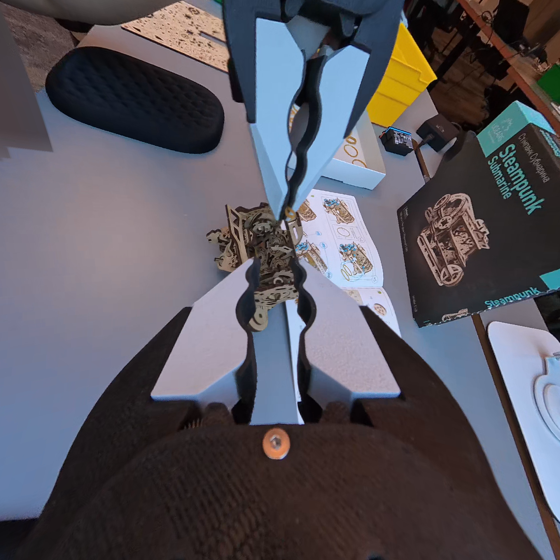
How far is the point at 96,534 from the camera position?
1.54 inches

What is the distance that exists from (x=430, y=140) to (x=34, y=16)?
214.9 cm

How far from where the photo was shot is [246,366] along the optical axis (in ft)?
0.23

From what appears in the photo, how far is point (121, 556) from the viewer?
37 mm

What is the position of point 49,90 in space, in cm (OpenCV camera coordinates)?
(-24.3, -20.0, 24.8)

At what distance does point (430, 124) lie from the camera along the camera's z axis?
1.696ft

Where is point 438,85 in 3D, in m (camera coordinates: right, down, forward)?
(2.093, -2.563, 3.102)

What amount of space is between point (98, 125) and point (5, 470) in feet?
1.03

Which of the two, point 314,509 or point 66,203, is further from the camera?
point 66,203

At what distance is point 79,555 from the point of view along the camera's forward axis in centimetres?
3.7

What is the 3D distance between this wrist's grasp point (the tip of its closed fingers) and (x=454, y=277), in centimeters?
22.3

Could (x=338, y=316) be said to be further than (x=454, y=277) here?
No

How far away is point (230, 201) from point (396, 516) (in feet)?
0.95

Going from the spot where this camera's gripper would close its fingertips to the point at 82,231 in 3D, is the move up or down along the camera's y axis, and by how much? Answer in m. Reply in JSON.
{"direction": "up", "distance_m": 0.031}

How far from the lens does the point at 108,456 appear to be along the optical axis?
5.2 cm

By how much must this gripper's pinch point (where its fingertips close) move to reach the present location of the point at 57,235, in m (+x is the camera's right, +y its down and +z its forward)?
(-0.194, -0.026, 0.052)

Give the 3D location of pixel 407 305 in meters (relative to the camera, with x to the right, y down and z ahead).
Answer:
(0.168, 0.034, 0.309)

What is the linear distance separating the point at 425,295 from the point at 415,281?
27 mm

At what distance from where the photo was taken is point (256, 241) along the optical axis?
0.20 metres

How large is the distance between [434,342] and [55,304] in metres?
0.39

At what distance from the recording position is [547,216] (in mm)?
193

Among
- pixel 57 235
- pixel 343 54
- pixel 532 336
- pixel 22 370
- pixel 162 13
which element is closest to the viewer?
pixel 343 54

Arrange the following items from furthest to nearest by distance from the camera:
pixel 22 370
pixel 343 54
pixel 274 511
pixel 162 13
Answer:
pixel 162 13 → pixel 22 370 → pixel 343 54 → pixel 274 511

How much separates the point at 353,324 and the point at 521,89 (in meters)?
2.28

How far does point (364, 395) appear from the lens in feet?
0.21

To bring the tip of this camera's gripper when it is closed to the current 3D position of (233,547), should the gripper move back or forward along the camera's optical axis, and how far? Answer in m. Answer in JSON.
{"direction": "back", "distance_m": 0.115}

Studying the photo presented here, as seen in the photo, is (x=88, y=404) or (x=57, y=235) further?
(x=57, y=235)
